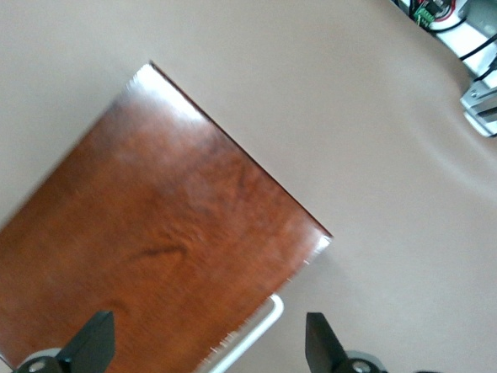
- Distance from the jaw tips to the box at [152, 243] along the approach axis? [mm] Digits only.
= 173
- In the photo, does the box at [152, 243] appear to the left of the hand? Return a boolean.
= true
